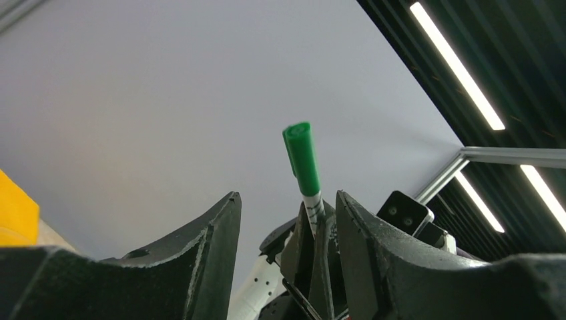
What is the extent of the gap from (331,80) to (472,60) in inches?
82.04

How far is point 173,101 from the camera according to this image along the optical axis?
0.73 metres

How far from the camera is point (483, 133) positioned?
8.923 feet

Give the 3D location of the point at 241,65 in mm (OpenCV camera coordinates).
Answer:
(-120, -247, 753)

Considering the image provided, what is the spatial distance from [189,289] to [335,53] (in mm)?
807

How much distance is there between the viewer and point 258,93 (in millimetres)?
766

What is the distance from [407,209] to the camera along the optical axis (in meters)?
0.28

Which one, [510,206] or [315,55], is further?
[510,206]

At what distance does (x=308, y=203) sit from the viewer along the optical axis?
5.97 inches

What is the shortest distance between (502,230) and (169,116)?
4.23m

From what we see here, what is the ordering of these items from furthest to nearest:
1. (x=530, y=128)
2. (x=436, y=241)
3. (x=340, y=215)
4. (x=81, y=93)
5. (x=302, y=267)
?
(x=530, y=128), (x=81, y=93), (x=436, y=241), (x=302, y=267), (x=340, y=215)

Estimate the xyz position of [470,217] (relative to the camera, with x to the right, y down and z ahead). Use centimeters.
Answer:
(252.8, 79.9, 395.9)

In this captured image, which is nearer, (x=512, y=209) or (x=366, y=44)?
(x=366, y=44)

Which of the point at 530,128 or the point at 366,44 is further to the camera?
the point at 530,128

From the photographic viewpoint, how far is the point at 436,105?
2.97 meters

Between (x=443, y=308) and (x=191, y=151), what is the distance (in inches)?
29.64

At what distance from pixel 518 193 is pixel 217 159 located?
138.12 inches

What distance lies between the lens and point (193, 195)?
0.76 meters

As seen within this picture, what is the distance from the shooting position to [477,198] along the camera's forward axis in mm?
3590

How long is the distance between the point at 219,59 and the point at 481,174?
11.779 ft

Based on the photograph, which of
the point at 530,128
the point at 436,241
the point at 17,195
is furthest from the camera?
the point at 530,128

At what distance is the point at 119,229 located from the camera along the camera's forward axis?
727mm

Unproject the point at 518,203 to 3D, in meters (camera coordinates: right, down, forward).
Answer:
(2.520, 0.470, 3.115)
